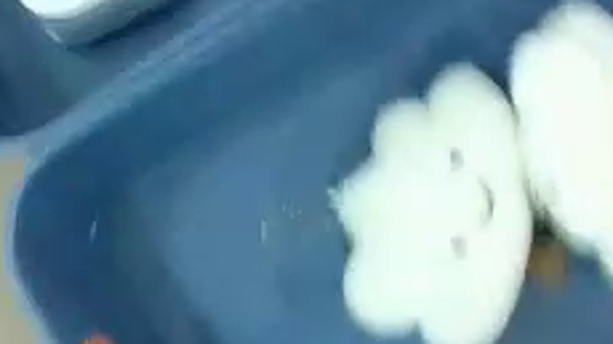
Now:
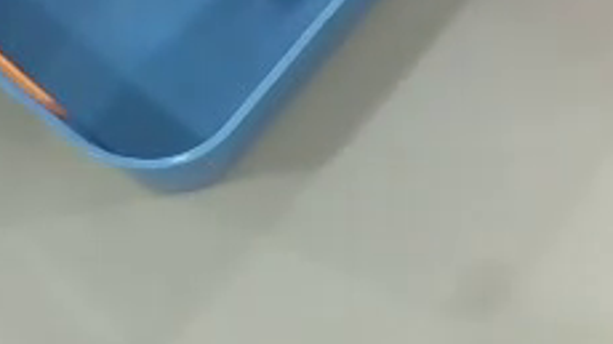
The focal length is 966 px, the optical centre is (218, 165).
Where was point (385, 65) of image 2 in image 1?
out of view
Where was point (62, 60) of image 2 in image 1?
out of view
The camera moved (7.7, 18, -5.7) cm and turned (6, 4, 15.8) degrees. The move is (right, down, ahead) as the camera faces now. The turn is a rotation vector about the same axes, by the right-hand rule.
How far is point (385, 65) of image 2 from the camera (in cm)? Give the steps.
In image 1: out of view, so can't triangulate
Estimated depth ≈ 42.4 cm
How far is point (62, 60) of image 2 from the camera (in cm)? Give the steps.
In image 1: out of view, so can't triangulate
Estimated depth ≈ 42.4 cm
